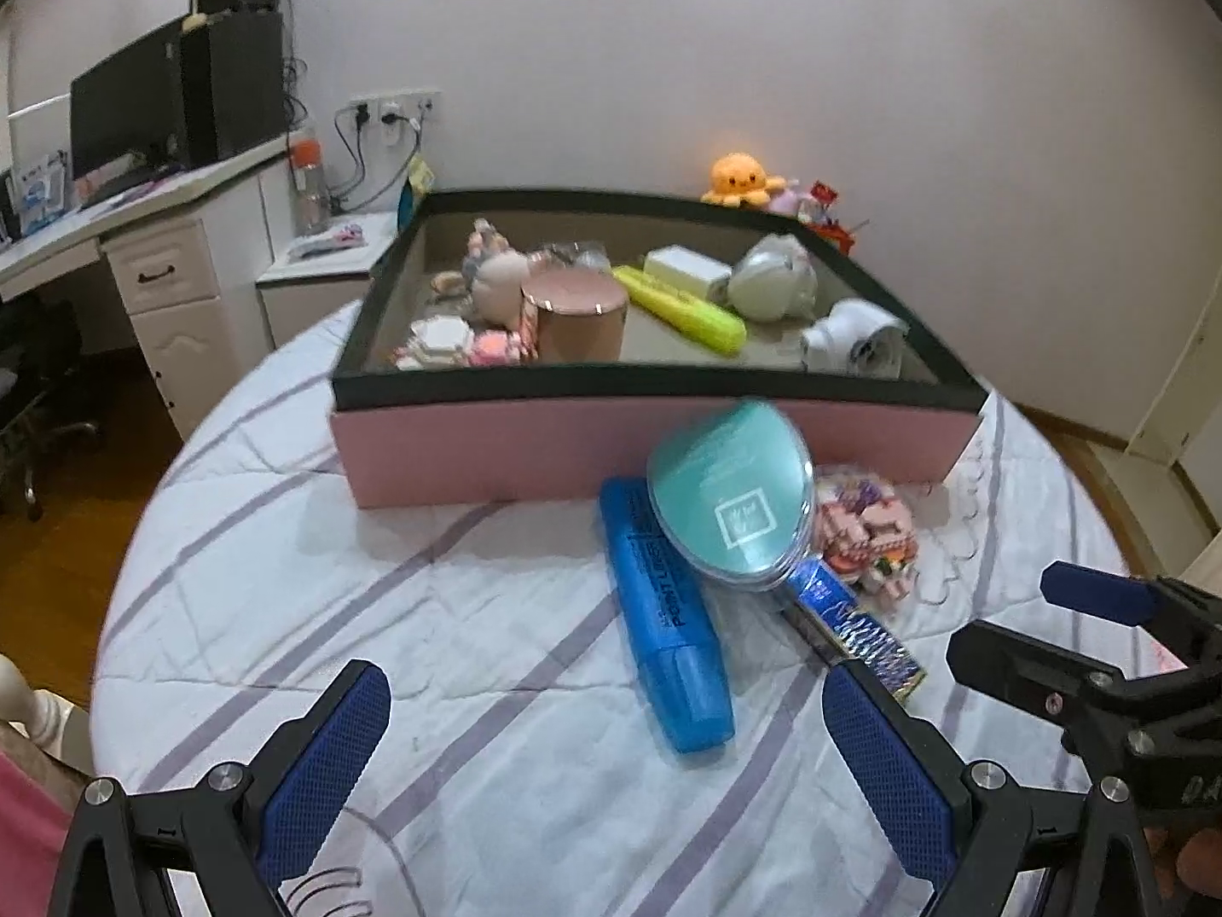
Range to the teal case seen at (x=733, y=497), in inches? 6.1 in.
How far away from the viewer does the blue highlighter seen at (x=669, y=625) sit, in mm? 155 mm.
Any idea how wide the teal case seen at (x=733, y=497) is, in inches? 2.0 in.
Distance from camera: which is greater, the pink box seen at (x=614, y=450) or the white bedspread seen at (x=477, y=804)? The pink box.
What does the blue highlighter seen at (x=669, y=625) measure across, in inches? 1.0 in.
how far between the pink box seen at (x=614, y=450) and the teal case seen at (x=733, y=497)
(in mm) 51 mm.
